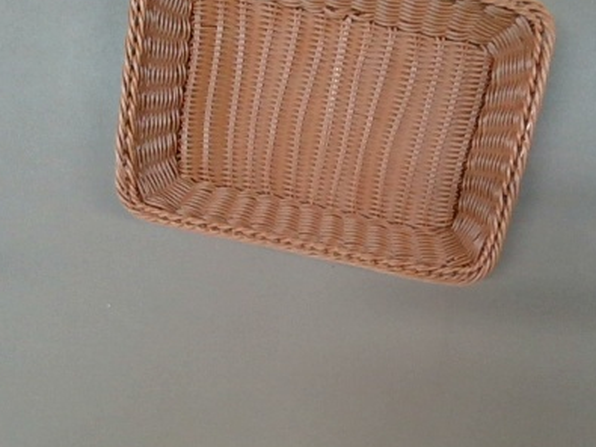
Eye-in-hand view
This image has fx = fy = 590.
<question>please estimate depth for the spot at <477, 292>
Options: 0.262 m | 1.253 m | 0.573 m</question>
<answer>0.573 m</answer>
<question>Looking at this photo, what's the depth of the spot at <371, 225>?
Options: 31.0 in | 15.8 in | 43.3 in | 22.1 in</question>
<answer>22.1 in</answer>
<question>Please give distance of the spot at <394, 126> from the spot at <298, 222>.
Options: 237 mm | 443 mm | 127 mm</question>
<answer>127 mm</answer>
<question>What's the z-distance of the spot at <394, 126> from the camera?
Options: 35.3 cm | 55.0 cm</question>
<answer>55.0 cm</answer>
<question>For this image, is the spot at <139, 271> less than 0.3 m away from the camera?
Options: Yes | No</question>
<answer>No</answer>
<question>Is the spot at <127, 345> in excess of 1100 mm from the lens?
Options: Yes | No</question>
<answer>No</answer>
